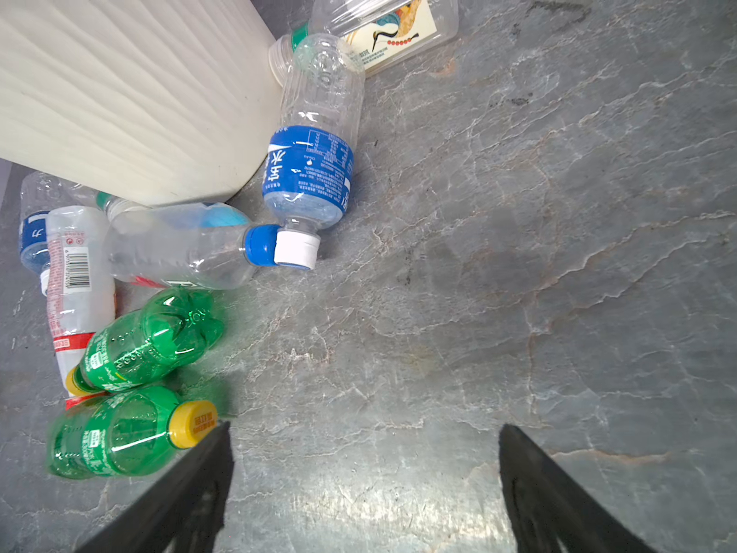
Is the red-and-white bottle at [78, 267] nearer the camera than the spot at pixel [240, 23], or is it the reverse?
the spot at pixel [240, 23]
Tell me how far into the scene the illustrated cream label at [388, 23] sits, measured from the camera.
roughly 21.9 centimeters
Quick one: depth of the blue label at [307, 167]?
roughly 20.6 centimeters
